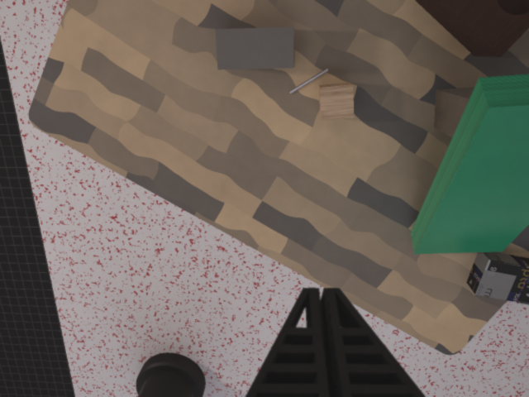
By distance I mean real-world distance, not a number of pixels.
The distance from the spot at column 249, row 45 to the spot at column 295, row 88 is 7 centimetres.
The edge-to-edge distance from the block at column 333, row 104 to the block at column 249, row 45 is 3 centimetres.
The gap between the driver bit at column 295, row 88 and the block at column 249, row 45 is 2 centimetres.
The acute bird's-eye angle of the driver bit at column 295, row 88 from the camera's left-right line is 32°.
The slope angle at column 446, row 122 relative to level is 90°.
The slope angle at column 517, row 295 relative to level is 0°.
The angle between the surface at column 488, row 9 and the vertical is 90°.
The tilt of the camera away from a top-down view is 20°.
